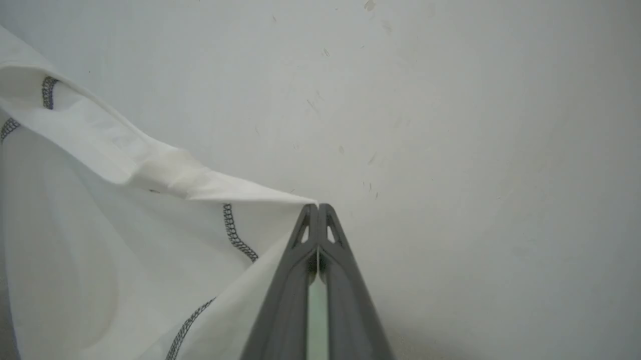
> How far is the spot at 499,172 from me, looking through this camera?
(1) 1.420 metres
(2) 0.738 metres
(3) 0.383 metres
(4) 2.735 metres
(3) 0.383 metres
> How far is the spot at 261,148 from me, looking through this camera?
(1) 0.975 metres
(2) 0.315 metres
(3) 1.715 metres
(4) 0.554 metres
(4) 0.554 metres
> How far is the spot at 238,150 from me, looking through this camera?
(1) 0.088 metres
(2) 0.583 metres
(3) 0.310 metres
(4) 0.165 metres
(2) 0.583 metres
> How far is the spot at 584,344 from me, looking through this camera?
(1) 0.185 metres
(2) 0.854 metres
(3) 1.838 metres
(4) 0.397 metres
(4) 0.397 metres
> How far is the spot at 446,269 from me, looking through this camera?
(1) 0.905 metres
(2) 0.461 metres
(2) 0.461 metres
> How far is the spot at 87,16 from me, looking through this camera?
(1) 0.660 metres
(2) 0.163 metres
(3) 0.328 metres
(1) 0.660 metres
